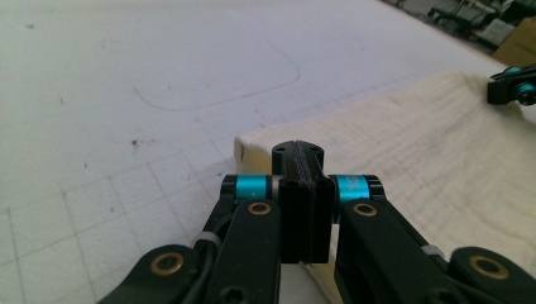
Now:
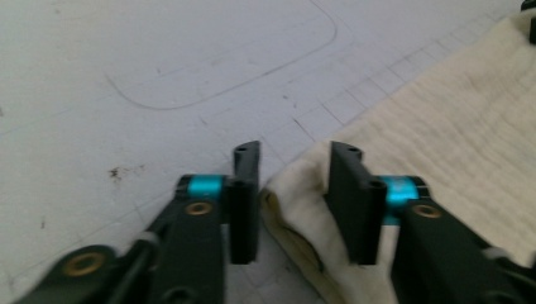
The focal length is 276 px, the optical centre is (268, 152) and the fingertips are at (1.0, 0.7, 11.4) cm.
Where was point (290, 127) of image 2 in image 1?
[258, 128]
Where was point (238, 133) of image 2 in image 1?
[221, 129]
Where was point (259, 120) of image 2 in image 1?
[236, 123]
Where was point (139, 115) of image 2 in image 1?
[154, 112]
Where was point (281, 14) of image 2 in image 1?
[260, 61]
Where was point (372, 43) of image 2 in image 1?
[324, 84]
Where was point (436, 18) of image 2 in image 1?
[376, 73]
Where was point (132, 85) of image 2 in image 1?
[150, 94]
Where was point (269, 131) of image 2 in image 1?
[243, 129]
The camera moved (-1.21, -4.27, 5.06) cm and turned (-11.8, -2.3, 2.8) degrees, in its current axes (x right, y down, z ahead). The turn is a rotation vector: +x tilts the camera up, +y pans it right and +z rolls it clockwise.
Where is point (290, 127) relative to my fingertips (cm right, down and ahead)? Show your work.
Match in image 1: (258, 128)
Lens distortion: small
Corrected for the turn = (258, 128) rotated by (11.8, 2.3, -2.8) degrees = (266, 69)
Shift in y = 69 − 127 = -58 px
Pixels from centre = 69 − 152 = -83 px
Depth = (focal length × move down − pixels from centre × move ahead) / shift = (276 × (-4.27) − (-83) × 5.06) / (-58) = (-1178.52 − (-419.98)) / (-58) = -758.54 / (-58) = 13.1 cm
Right of the camera = (x − centre x) × depth / focal length = (290 − 268) × 13.1 / 276 = 1.0 cm
Down from the camera = (y − centre y) × depth / focal length = (127 − 152) × 13.1 / 276 = -1.2 cm
Offset = (right, down, depth) − fingertips = (1.0, -1.2, 13.1) − (1.0, 0.7, 11.4) = (0.0, -1.9, 1.7) cm
Between the fingers? no
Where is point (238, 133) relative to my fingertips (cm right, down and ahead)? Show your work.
Match in image 1: (221, 129)
Lens distortion: small
Corrected for the turn = (221, 129) rotated by (11.8, 2.3, -2.8) degrees = (228, 72)
Shift in y = 72 − 133 = -61 px
Pixels from centre = 72 − 152 = -80 px
Depth = (focal length × move down − pixels from centre × move ahead) / shift = (276 × (-4.27) − (-80) × 5.06) / (-61) = (-1178.52 − (-404.8)) / (-61) = -773.72 / (-61) = 12.7 cm
Right of the camera = (x − centre x) × depth / focal length = (238 − 268) × 12.7 / 276 = -1.4 cm
Down from the camera = (y − centre y) × depth / focal length = (133 − 152) × 12.7 / 276 = -0.9 cm
Offset = (right, down, depth) − fingertips = (-1.4, -0.9, 12.7) − (1.0, 0.7, 11.4) = (-2.4, -1.6, 1.3) cm
Between the fingers? no
